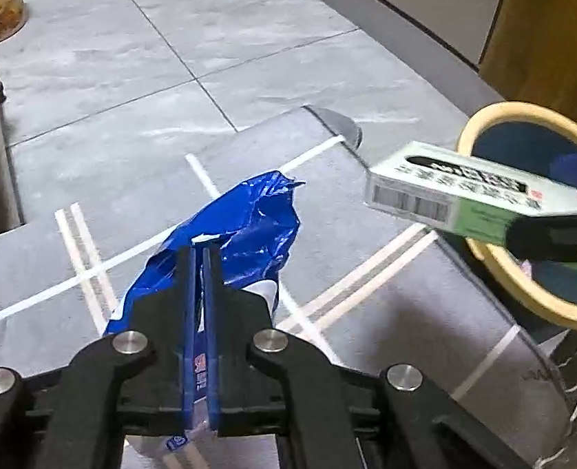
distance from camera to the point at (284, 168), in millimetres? 385 mm
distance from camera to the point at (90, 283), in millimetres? 307 mm
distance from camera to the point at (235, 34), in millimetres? 900 mm
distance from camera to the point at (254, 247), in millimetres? 134 mm
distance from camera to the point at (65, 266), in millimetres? 309 mm
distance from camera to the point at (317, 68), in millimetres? 849 mm
